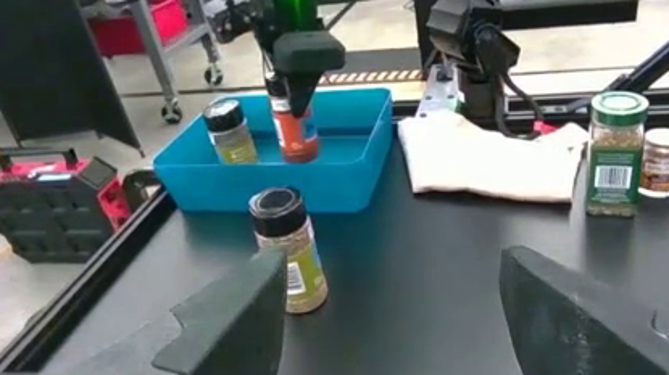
**Which image half, left or right, should the arm drop a lid in so it is on the other side from the green-lidded spice jar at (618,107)?
[A] right
[B] left**
[B]

**Does the green-lidded spice jar come after or before the image centre in a left-to-right scan?
[A] after
[B] before**
[A]

